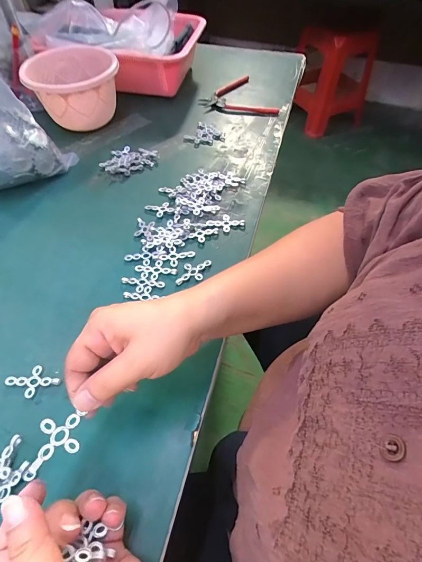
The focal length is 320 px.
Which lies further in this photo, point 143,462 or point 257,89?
point 257,89

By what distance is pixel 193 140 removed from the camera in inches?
20.75

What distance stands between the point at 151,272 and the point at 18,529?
25.0 cm

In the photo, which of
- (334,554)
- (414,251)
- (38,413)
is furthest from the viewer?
(38,413)

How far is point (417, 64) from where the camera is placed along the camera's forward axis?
5.701ft

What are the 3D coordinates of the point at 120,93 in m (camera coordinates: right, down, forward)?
(-0.173, -0.358, 0.612)

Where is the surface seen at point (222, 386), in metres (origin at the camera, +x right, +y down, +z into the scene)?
(0.036, 0.320, 0.967)

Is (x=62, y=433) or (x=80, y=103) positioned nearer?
(x=62, y=433)

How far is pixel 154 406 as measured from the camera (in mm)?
287

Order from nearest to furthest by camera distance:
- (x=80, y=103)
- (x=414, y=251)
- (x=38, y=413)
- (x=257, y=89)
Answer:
1. (x=414, y=251)
2. (x=38, y=413)
3. (x=80, y=103)
4. (x=257, y=89)

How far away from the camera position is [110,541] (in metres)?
0.215

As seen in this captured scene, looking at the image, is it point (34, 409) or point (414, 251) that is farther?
point (34, 409)

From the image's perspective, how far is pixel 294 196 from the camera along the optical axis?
1.580 meters

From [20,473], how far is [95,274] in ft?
0.654

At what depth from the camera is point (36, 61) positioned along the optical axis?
51.5cm

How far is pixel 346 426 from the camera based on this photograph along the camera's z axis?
18.2 cm

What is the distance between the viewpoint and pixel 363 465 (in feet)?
0.547

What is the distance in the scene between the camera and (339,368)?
0.202 metres

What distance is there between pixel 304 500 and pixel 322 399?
0.185ft

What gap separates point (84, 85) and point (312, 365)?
1.598 ft

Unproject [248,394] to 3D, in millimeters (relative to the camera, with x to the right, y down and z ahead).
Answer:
(118, 353, 998)

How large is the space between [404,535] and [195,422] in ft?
0.564

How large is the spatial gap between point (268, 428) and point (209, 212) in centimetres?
27.4
